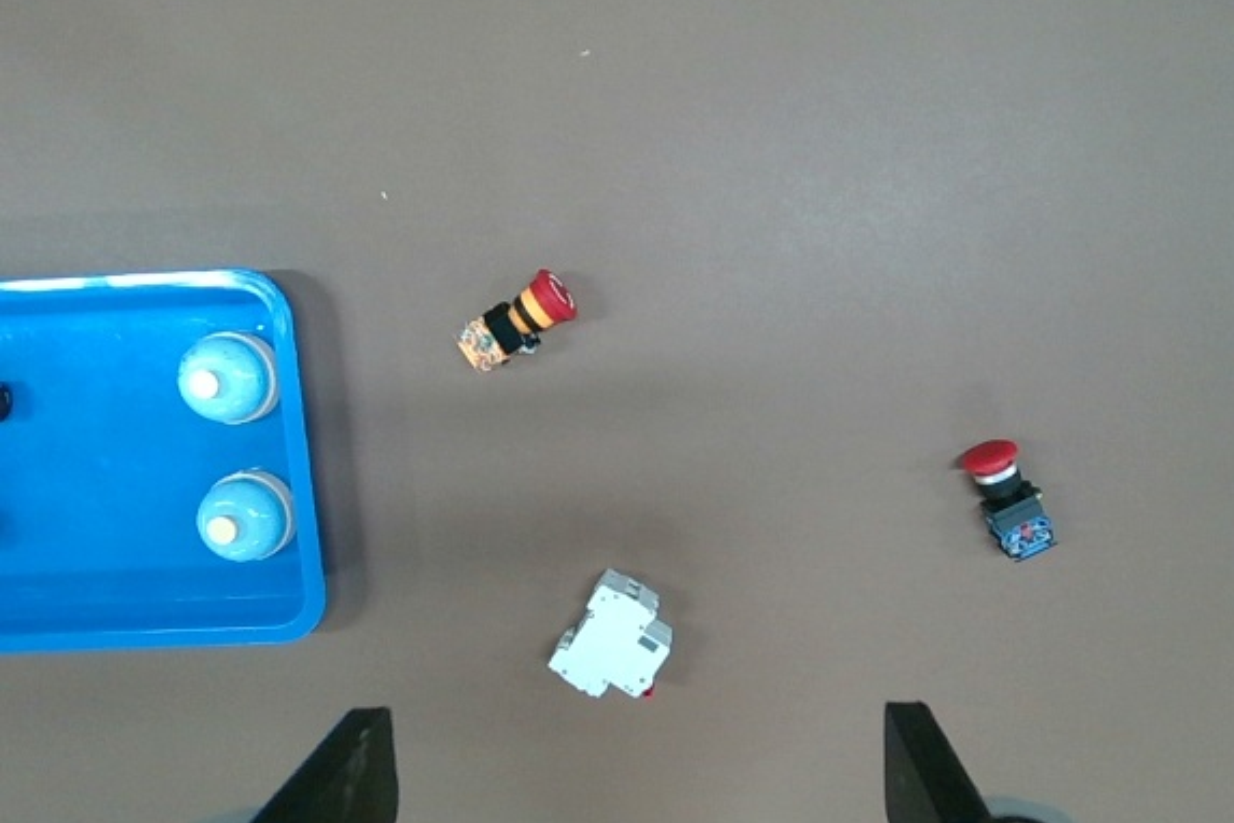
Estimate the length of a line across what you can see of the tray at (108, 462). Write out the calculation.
Physical span ≈ 26.1 cm
Opposite edges: (151, 274), (163, 645)
Span in pixels = sqrt((163 - 151)^2 + (645 - 274)^2) = 371 px
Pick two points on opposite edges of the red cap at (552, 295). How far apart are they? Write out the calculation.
Physical span ≈ 3.6 cm
Opposite edges: (538, 273), (569, 320)
Span in pixels = sqrt((569 - 538)^2 + (320 - 273)^2) = 56 px
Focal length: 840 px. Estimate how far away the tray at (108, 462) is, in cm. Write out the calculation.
Distance from the camera = focal length * physical span / span in pixels = 840 * 26.1 / 371 = 59.1 cm
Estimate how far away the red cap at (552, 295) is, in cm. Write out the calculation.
Distance from the camera = focal length * physical span / span in pixels = 840 * 3.6 / 56 = 54.0 cm
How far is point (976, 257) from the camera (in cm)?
56.3
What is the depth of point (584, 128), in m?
0.56
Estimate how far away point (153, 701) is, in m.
0.64
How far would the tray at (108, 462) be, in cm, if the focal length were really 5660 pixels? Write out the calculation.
Distance from the camera = focal length * physical span / span in pixels = 5660 * 26.1 / 371 = 398.2 cm
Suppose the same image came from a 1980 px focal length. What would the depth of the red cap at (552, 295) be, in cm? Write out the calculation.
Distance from the camera = focal length * physical span / span in pixels = 1980 * 3.6 / 56 = 127.3 cm
